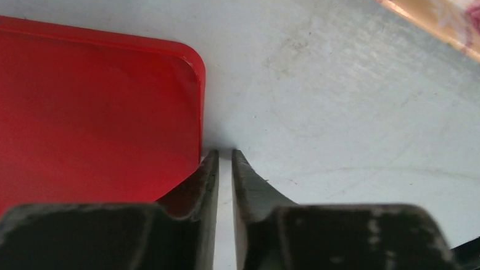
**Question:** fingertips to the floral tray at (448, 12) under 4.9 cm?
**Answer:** No

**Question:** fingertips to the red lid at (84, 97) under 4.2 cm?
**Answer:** No

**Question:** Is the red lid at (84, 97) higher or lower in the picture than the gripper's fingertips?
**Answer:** Higher

